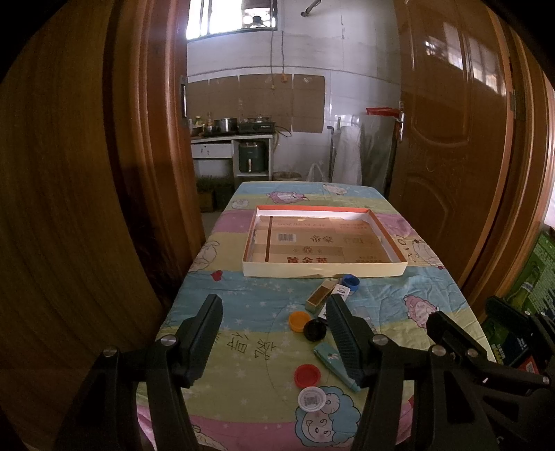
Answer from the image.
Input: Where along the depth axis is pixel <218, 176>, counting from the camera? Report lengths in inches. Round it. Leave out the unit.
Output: 82
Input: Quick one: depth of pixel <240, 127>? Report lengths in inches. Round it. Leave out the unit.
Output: 64
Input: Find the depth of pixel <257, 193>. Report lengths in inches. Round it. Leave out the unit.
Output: 28
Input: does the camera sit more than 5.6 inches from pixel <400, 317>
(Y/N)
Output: Y
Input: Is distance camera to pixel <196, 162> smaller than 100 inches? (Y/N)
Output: Y
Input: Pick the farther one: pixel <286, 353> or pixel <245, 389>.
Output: pixel <286, 353>
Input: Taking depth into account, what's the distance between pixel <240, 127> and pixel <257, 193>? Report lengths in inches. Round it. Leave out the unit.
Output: 49
